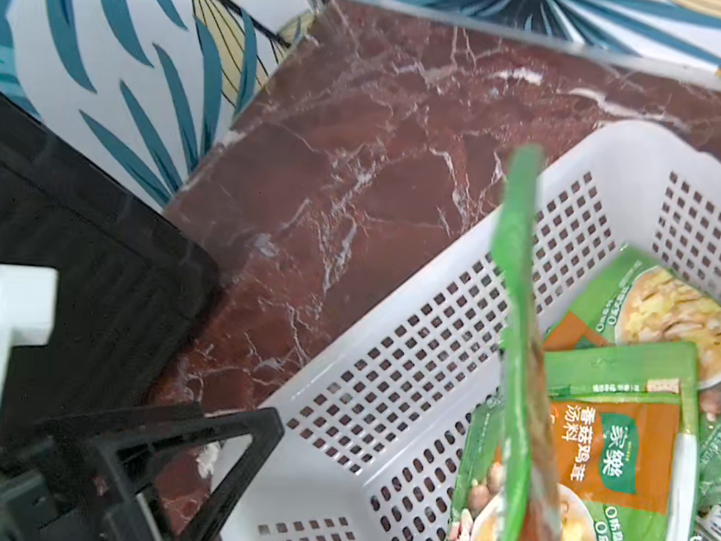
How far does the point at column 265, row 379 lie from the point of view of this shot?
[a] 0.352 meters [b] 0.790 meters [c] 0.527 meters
c
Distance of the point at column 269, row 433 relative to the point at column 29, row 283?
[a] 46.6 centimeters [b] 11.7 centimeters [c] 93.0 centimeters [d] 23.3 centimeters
b
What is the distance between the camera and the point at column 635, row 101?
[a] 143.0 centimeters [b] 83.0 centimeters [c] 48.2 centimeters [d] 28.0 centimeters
c
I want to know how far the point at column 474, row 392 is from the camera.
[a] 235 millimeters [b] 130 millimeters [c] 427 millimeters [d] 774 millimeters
c
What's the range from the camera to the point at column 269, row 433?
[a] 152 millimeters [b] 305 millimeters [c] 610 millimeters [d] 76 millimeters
b
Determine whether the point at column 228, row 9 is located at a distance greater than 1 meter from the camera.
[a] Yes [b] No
b
